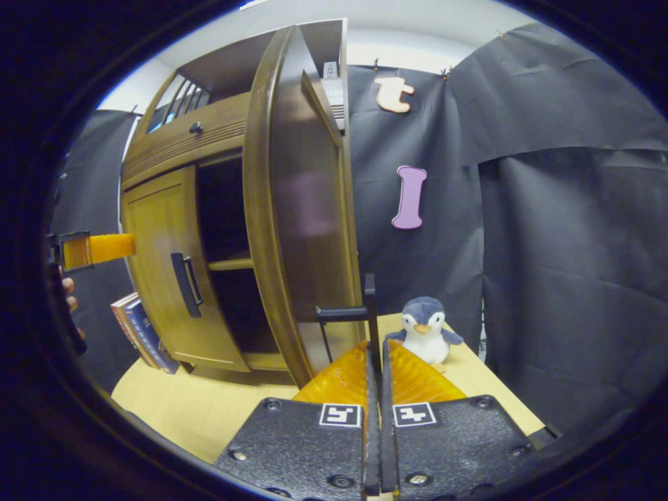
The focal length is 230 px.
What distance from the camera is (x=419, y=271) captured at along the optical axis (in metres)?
0.939

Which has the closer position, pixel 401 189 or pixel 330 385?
pixel 330 385

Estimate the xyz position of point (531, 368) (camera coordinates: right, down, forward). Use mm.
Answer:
(634, 459, 422)

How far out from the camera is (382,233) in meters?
0.924

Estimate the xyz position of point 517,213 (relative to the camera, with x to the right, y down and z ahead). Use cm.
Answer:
(58.3, -14.6, 53.4)

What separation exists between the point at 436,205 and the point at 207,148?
89.2 cm

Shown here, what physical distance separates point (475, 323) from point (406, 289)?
440 mm

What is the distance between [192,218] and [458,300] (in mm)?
1075

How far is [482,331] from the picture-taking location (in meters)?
0.902

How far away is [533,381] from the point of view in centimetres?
38.9

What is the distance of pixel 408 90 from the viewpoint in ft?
2.724

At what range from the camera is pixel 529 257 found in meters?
0.494

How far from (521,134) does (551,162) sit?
15.9 centimetres

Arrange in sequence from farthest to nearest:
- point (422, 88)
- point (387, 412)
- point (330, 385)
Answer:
point (422, 88)
point (330, 385)
point (387, 412)

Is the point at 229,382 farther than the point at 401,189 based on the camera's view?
No

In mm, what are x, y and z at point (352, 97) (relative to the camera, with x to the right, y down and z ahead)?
(44, -853, 854)

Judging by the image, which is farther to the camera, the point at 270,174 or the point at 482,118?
the point at 482,118

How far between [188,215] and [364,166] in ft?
2.421

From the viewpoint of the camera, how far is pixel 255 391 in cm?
42.1

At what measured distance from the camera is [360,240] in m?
0.933

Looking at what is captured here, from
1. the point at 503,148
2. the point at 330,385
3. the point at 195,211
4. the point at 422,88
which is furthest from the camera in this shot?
the point at 422,88

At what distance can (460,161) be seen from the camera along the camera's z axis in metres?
0.846

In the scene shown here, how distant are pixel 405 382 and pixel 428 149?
106.2cm
